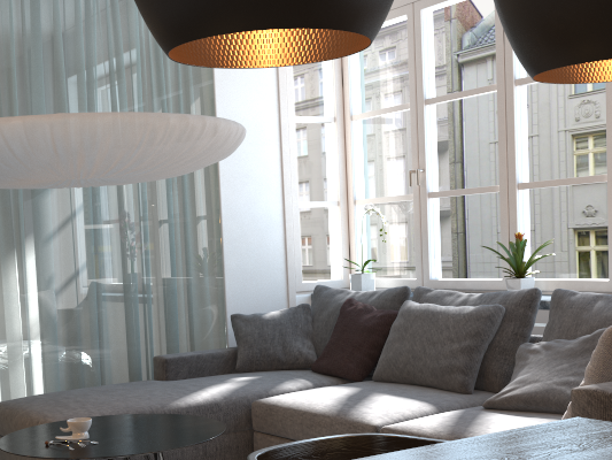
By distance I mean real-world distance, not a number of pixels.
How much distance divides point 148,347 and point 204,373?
421 millimetres

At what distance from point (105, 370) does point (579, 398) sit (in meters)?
3.13

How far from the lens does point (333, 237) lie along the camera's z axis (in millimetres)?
44077

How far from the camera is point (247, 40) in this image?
61.1 inches

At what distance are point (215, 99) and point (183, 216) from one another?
28.8 inches

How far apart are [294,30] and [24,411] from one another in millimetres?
3581

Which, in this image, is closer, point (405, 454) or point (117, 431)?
point (405, 454)

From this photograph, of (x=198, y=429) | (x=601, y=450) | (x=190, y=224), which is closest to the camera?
(x=601, y=450)

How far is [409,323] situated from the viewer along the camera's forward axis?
4.96m

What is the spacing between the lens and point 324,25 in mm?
1276

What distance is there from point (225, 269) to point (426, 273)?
119cm

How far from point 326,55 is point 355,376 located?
3.72 meters

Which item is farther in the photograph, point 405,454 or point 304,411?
point 304,411

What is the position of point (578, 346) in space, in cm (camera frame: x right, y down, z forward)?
(108, 47, 411)

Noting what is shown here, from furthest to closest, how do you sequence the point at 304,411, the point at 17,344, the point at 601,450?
the point at 17,344 > the point at 304,411 > the point at 601,450

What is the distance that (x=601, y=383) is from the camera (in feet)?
10.8

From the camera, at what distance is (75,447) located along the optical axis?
3.44 m

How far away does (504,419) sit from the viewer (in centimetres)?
386

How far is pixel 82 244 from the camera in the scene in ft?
18.3

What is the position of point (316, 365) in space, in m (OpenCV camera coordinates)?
(0.06, 0.72, 5.40)

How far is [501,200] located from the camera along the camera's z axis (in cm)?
554

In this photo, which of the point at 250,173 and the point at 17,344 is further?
the point at 250,173

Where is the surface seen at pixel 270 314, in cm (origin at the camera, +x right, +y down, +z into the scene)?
(-20, 48, 577)
